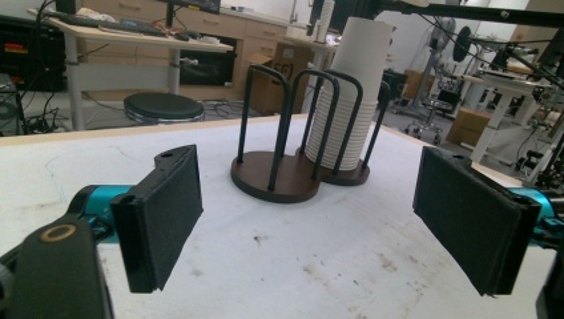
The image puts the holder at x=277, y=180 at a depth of 33.0 cm.
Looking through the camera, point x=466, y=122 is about 317.8 cm away.
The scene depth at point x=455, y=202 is 8.4 cm.
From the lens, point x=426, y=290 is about 23.4 cm away.
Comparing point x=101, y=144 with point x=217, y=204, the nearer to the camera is point x=217, y=204.
